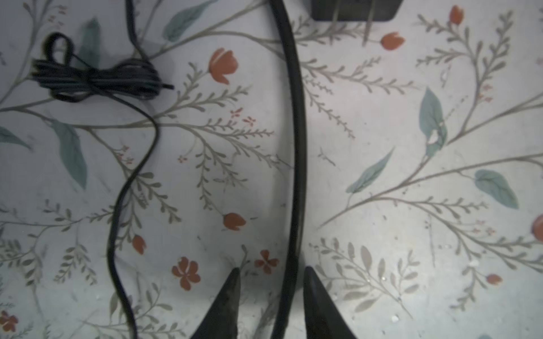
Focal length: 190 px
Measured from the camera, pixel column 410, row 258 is 9.3 centimetres away.
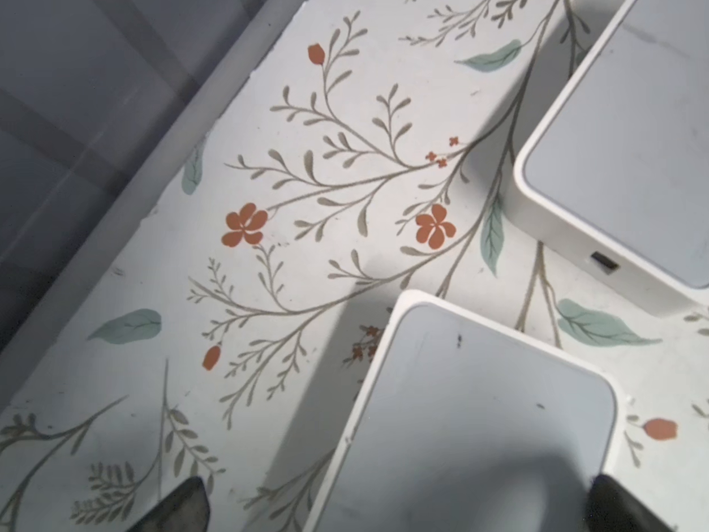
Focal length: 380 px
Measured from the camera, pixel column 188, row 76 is 20.8 centimetres away.
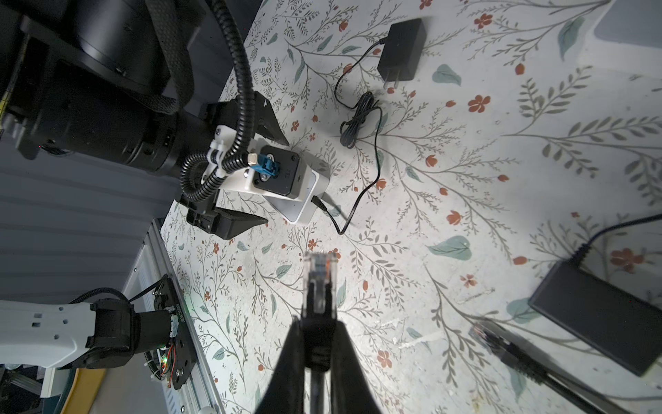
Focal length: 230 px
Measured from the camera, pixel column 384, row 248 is 23.8 centimetres away.
